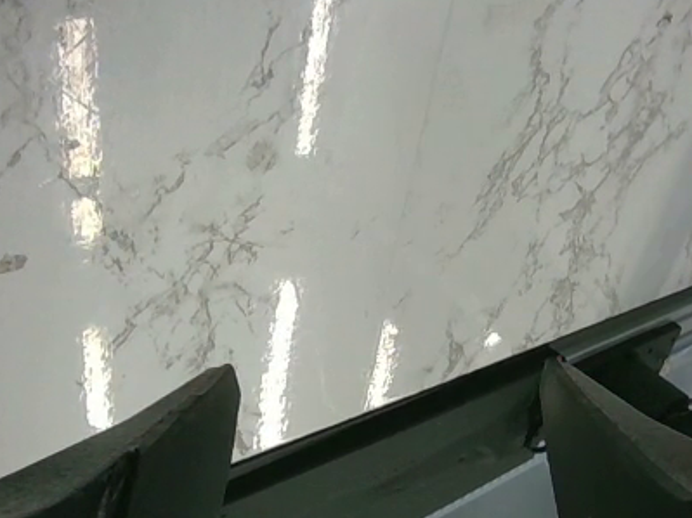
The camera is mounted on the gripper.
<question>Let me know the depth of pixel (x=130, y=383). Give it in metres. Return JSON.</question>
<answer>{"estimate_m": 0.281}</answer>
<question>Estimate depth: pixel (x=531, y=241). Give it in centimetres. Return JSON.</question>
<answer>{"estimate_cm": 40.0}</answer>
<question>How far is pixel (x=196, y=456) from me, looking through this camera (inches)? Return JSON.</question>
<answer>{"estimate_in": 4.6}</answer>
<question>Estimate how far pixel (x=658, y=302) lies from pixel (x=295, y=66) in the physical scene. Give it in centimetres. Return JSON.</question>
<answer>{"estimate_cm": 45.5}</answer>
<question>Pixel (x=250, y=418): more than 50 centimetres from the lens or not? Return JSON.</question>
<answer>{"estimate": false}</answer>
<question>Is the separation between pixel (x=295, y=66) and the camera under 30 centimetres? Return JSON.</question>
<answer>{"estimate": true}</answer>
